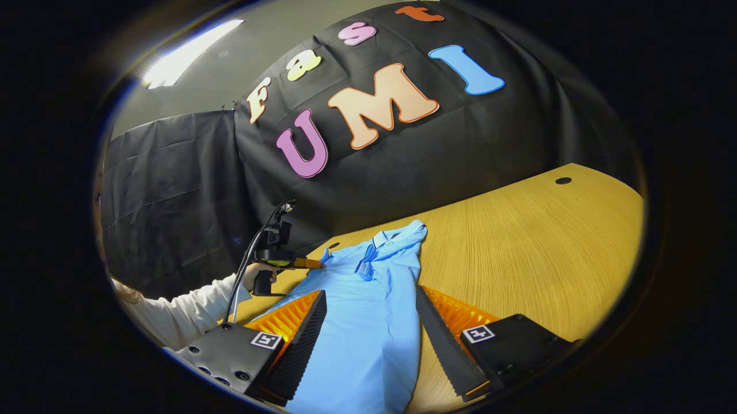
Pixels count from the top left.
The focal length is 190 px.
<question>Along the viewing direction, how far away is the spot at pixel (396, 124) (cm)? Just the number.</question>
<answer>58.0</answer>
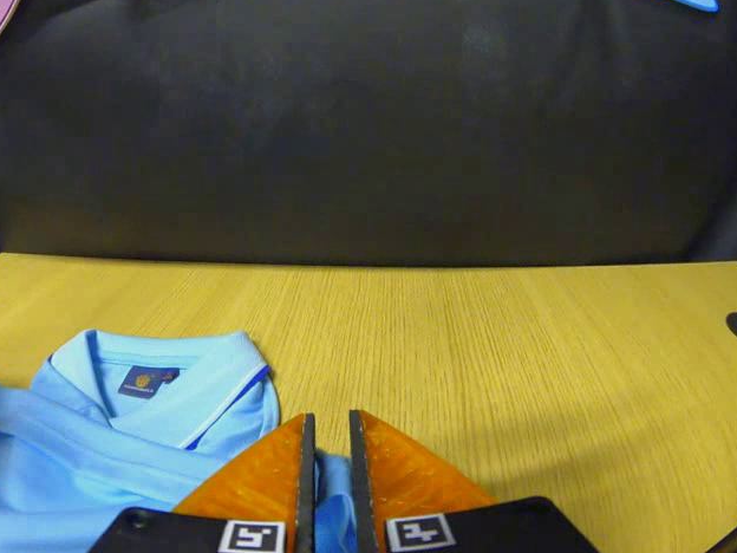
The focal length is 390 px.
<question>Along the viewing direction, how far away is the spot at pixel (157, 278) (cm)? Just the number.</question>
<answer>35.4</answer>
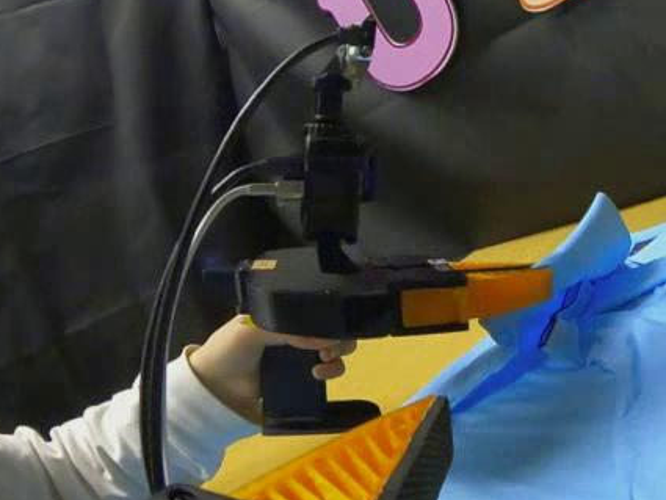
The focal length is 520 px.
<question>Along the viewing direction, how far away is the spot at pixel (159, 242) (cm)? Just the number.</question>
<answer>97.9</answer>
